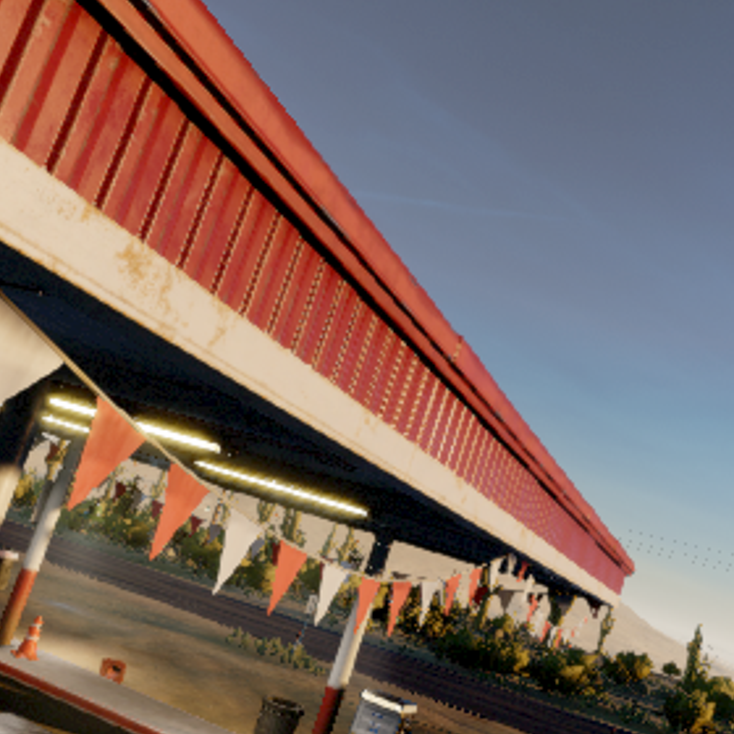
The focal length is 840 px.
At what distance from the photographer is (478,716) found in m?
21.4

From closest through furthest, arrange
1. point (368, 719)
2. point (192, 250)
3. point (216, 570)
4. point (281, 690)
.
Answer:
point (192, 250) → point (368, 719) → point (281, 690) → point (216, 570)

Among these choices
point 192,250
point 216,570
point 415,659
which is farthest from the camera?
point 216,570

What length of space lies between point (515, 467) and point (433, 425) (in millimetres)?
1821

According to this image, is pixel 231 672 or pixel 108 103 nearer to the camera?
pixel 108 103

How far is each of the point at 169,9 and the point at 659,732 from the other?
109 feet

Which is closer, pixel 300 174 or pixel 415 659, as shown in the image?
pixel 300 174

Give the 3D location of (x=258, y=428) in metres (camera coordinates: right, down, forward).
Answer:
(-0.67, 0.43, 5.50)

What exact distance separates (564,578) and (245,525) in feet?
19.6

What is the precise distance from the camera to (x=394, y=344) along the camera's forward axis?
3964 millimetres

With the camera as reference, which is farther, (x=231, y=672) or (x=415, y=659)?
(x=415, y=659)

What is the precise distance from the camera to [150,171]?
2424mm

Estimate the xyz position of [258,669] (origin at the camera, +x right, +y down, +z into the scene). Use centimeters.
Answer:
(-254, 735, 1981)

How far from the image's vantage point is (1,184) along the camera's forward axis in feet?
6.58

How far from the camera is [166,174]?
2477mm

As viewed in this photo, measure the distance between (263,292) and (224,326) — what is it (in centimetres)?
25

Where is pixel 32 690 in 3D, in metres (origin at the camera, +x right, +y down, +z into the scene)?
(-5.20, 5.18, 13.32)

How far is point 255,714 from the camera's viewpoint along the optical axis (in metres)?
15.7

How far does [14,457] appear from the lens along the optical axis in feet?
20.2

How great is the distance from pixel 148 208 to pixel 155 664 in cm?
1686

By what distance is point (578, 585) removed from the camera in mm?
9667

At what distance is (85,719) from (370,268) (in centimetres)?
1158

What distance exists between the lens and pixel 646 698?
43893 mm
